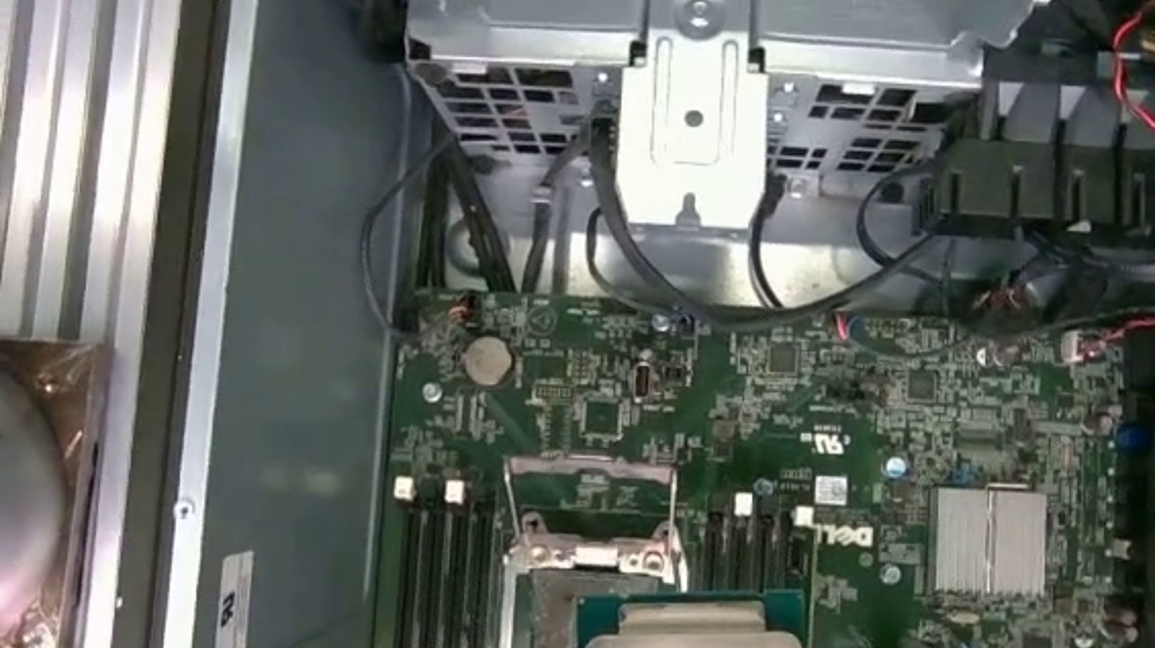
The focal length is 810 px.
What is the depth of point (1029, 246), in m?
0.328
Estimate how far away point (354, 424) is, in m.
0.308
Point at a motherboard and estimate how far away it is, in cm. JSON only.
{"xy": [906, 471], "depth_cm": 33.4}
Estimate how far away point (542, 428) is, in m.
0.340
